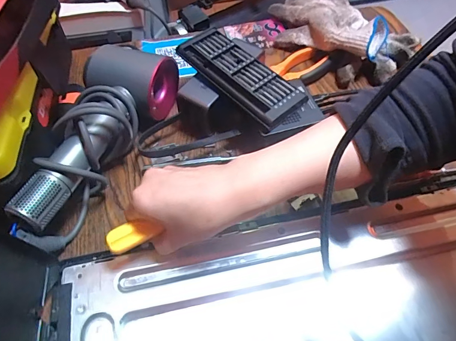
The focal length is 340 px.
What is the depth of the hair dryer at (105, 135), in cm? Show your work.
Endpoints: (143, 51), (42, 231)
Real size ≈ 22.6 cm
Size in the image = √((143 − 42)² + (231 − 51)²) = 206 px
Depth = focal length × real size / size in the image = 340 × 22.6 / 206 = 37.3 cm
